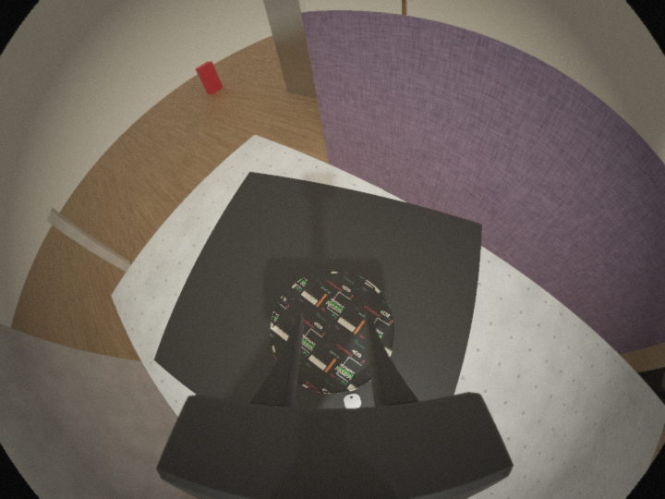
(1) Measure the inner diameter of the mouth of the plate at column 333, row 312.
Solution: 17 cm
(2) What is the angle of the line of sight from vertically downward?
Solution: 27°
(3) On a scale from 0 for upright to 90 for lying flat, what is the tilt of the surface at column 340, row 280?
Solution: 68°
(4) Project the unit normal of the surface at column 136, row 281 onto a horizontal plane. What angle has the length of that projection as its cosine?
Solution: 90°
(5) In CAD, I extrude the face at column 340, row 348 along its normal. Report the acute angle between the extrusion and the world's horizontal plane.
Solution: 90°
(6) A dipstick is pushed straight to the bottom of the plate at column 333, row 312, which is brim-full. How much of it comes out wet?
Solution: 1 cm
